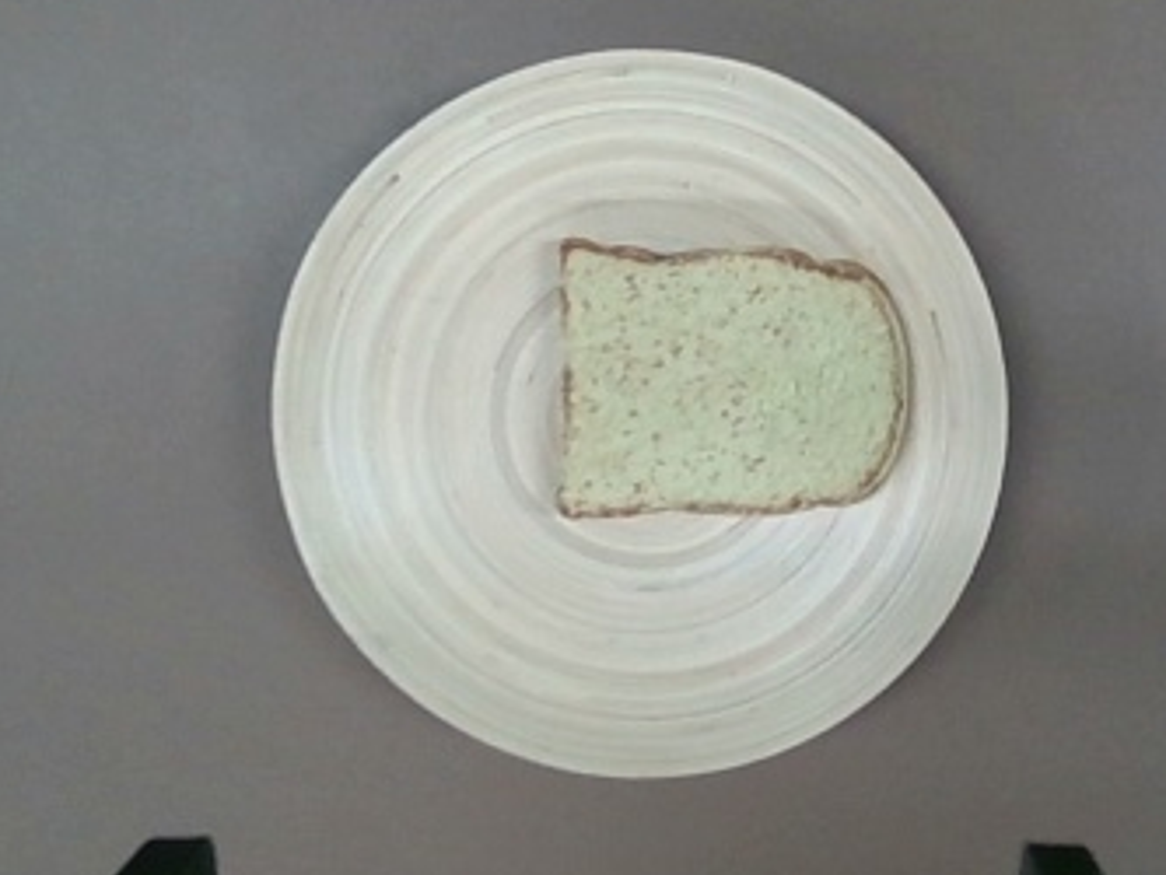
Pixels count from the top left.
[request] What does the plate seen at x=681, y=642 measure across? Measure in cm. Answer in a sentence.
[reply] The true width of the plate seen at x=681, y=642 is 30.0 centimetres.
